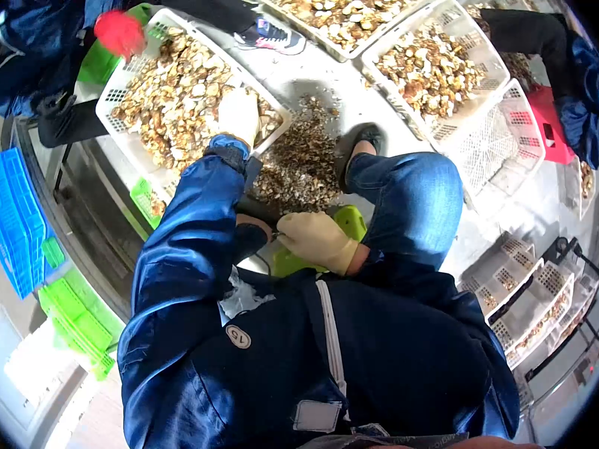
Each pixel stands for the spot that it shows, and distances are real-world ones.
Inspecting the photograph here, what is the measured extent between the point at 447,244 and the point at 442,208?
74 millimetres

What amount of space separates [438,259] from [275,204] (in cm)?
59.9

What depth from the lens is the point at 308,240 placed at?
0.355m

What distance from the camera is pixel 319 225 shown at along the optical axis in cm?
36.3

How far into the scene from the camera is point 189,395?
0.132 meters

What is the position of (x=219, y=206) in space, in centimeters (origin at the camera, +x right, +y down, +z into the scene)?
(-11.4, -2.5, 31.4)

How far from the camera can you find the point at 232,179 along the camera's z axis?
339mm

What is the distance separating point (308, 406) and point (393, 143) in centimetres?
75.1

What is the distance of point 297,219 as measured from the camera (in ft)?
1.222

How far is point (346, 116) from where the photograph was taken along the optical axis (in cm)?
68.1

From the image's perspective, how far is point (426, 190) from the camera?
27.9 cm

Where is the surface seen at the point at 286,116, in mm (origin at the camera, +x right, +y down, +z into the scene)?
(-23, -205, 404)

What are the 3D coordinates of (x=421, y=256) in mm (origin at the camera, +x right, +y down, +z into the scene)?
(193, 51, 325)

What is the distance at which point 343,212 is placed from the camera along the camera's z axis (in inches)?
30.58

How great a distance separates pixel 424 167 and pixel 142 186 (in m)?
0.973

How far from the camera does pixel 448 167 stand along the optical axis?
26.7cm
